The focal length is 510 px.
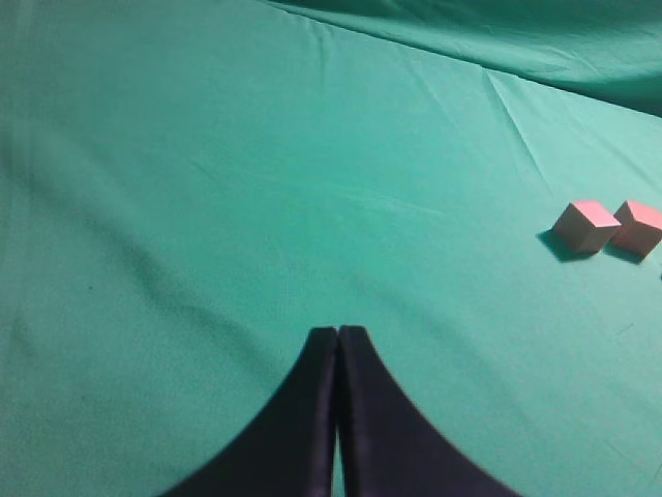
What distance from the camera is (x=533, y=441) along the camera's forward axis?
26.7 centimetres

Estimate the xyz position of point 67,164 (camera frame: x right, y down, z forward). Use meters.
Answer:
(-0.180, -0.046, 0.351)

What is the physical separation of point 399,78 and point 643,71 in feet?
1.127

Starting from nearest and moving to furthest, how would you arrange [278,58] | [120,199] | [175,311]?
[175,311] < [120,199] < [278,58]

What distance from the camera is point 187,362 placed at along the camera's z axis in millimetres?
257

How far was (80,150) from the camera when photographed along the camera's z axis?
366 mm

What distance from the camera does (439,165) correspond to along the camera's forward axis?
461 mm

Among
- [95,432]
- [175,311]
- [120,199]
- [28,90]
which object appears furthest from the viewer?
[28,90]

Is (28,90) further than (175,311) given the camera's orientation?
Yes

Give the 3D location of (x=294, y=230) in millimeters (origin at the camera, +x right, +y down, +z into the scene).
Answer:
(-26, -1, 352)

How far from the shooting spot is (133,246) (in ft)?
1.005

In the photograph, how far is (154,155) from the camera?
1.251ft

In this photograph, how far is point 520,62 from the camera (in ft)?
2.194

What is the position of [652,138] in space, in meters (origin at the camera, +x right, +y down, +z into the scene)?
(0.385, -0.112, 0.616)

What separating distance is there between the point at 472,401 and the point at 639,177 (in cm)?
38.5

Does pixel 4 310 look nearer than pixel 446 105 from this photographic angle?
Yes

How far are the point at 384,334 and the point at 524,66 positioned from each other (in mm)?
510

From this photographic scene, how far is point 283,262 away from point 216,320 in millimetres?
63

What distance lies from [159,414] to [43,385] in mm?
54

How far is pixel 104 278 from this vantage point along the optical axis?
0.285 m

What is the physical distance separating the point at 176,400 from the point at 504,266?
245 mm

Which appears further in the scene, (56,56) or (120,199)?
(56,56)

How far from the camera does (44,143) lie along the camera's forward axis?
0.362 meters
